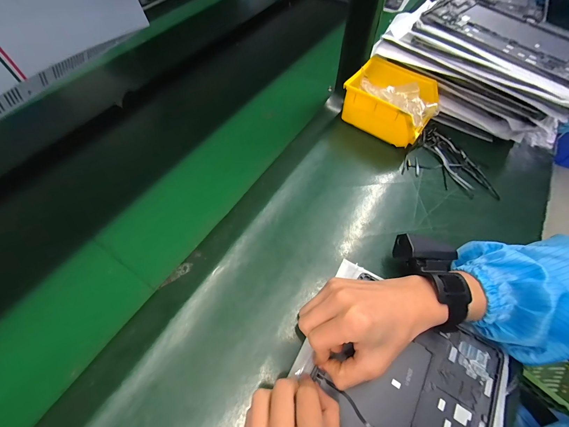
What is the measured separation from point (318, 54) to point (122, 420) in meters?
0.702

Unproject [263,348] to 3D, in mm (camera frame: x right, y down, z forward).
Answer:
(-24, 150, 281)

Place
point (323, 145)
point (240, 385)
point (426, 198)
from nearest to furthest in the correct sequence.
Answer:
point (240, 385)
point (426, 198)
point (323, 145)

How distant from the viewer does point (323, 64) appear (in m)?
0.564

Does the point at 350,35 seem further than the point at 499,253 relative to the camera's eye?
Yes

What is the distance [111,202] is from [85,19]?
311 mm

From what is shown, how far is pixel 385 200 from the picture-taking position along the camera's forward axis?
1.244 feet

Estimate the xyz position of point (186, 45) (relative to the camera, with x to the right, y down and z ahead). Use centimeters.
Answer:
(-35.4, -60.7, 91.2)

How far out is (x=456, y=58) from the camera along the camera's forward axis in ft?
1.252

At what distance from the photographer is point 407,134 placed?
0.396m

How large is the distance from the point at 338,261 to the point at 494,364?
0.637ft

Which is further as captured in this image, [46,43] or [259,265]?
[46,43]

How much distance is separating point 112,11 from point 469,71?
0.601 m

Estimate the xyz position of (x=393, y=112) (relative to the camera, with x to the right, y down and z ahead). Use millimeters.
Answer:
(168, -156, 388)

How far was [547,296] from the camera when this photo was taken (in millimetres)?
233

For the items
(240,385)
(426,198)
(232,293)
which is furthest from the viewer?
(426,198)

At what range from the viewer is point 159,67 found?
0.885 metres

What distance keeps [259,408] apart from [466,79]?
513mm

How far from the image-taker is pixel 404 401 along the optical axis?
25.6 centimetres

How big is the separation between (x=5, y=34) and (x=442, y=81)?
0.675 meters

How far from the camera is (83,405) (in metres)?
0.248

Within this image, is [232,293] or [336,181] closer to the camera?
[232,293]

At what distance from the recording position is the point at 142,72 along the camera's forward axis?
862 mm
